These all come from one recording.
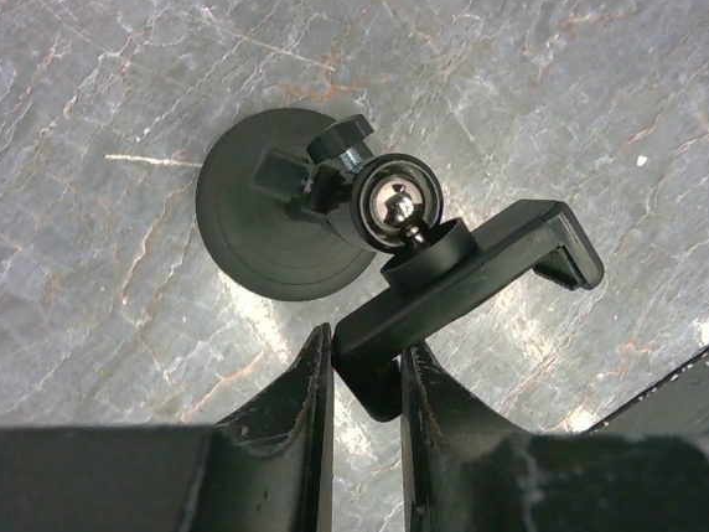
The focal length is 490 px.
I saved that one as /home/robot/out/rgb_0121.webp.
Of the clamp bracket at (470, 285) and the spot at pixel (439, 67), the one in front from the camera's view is the clamp bracket at (470, 285).
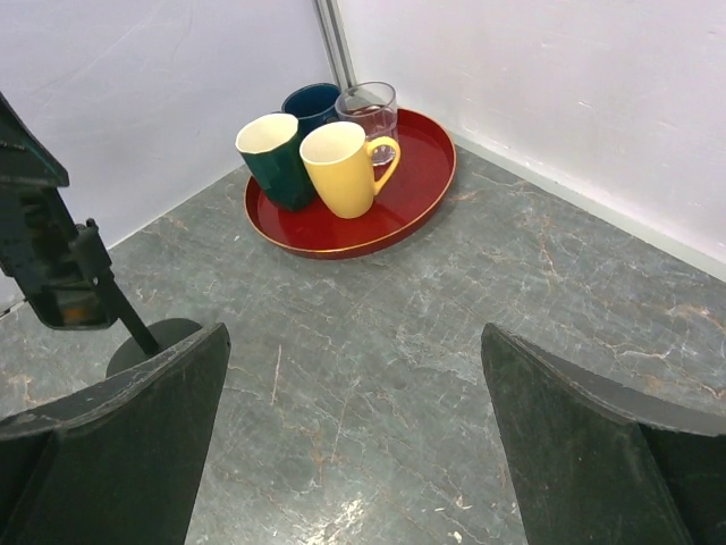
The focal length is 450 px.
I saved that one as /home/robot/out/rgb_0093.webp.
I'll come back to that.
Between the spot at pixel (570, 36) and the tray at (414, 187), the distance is 242 millimetres.
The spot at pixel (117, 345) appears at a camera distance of 547 millimetres.
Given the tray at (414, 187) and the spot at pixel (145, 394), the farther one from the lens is the tray at (414, 187).
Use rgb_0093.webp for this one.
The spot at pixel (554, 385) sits 95 millimetres from the camera.
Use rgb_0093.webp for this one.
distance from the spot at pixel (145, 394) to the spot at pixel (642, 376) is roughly 423 millimetres
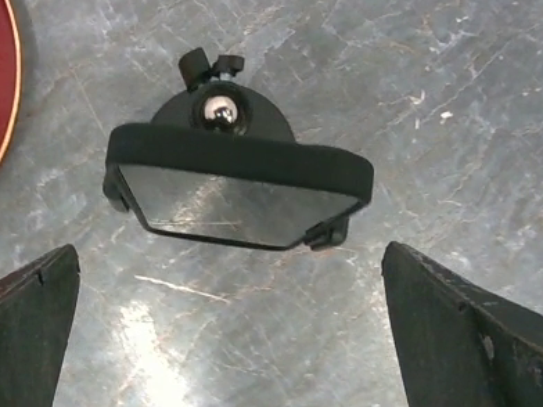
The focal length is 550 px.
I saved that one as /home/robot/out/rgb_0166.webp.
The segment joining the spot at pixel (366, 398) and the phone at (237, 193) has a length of 276 millimetres.
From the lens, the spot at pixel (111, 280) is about 378 millimetres away.
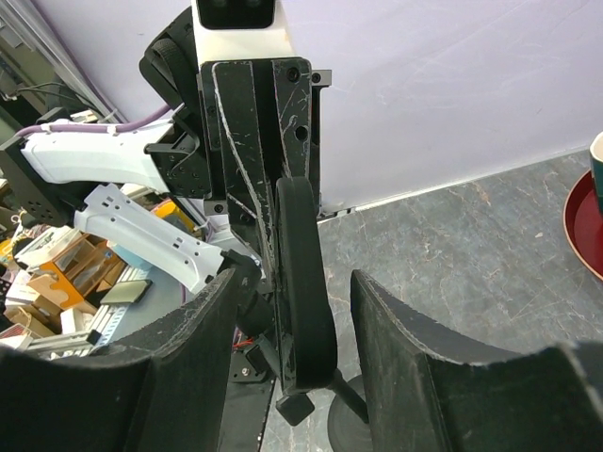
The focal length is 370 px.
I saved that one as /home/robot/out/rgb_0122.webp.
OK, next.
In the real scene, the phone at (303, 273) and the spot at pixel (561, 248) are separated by 479 millimetres, point to point.
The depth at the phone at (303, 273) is 117 millimetres.
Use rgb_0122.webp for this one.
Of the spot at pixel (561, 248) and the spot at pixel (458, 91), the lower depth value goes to the spot at pixel (561, 248).
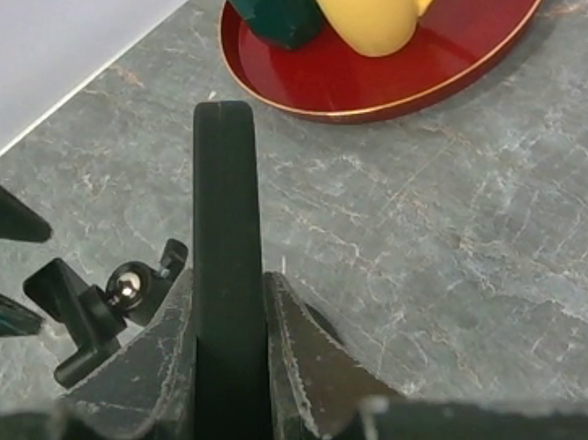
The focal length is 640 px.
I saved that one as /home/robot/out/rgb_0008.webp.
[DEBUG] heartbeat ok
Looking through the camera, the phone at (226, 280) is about 111 millimetres away.
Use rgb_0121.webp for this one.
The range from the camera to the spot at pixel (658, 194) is 327 millimetres.
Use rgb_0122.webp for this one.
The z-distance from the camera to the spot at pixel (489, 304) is 457 millimetres.
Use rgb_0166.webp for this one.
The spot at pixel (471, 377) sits 97 millimetres from the camera.
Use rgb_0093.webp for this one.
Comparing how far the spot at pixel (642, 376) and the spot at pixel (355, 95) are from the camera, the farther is the spot at pixel (355, 95).
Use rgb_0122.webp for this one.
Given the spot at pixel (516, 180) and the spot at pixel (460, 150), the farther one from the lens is the spot at pixel (460, 150).
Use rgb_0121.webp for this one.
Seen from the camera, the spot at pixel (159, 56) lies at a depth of 287 millimetres.
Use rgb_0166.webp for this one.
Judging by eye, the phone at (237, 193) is 165 millimetres from the camera.
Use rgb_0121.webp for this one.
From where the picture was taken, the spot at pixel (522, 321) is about 330 millimetres away.
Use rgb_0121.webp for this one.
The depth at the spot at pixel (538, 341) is 333 millimetres.
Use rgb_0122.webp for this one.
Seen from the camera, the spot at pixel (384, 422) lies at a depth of 89 millimetres.
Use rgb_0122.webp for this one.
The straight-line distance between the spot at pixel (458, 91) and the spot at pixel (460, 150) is 113 millimetres.
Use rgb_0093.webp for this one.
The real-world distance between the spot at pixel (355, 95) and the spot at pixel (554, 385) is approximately 593 millimetres.
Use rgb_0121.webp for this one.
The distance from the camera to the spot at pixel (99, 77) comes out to 285 millimetres.
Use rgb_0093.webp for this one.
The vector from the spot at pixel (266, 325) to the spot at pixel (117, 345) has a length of 197 millimetres.
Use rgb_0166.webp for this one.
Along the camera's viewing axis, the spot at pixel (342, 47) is 406 millimetres out.
